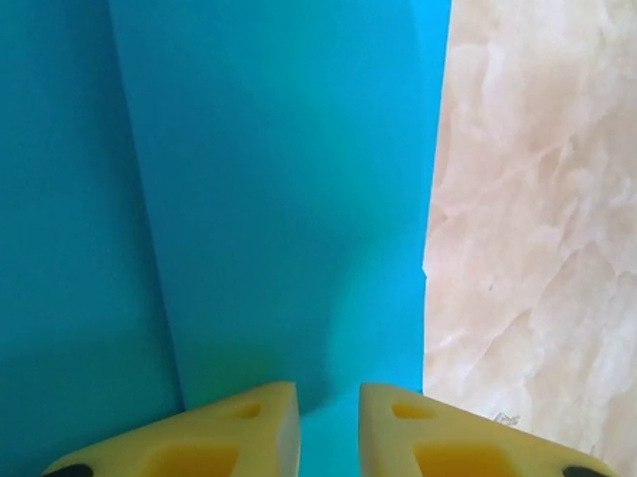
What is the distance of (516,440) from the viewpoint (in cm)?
7.1

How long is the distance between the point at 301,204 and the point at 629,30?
11.1 centimetres

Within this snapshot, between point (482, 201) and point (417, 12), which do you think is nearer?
point (417, 12)

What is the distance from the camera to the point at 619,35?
137 millimetres

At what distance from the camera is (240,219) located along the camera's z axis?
7.7cm

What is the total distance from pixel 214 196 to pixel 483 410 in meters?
0.10

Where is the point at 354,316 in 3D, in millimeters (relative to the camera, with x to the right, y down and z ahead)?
(6, 13, 96)

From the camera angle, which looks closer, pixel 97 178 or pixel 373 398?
pixel 97 178

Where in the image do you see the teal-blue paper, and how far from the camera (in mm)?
[259, 140], 75 mm

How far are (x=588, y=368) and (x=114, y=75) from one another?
16.7 cm

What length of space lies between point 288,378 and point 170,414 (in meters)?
0.02

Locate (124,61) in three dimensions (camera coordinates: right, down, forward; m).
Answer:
(-0.022, -0.020, 0.062)

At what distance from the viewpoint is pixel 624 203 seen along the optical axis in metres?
0.16

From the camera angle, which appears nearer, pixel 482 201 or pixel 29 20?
pixel 29 20

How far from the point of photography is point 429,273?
11.1cm

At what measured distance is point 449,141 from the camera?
10.5cm

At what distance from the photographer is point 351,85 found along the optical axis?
0.08 meters

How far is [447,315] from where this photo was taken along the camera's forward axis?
0.12 meters
